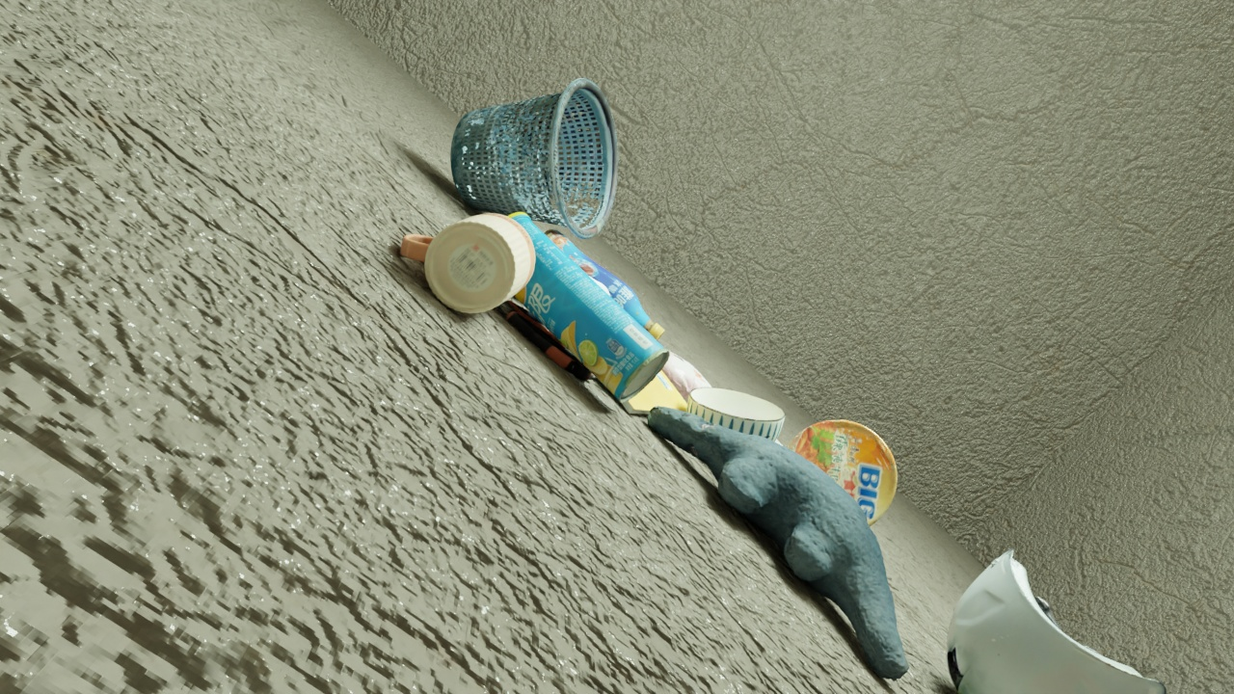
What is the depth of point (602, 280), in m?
1.22
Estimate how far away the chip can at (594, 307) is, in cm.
87.8
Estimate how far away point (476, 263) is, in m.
0.74
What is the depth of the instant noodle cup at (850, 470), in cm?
119.6
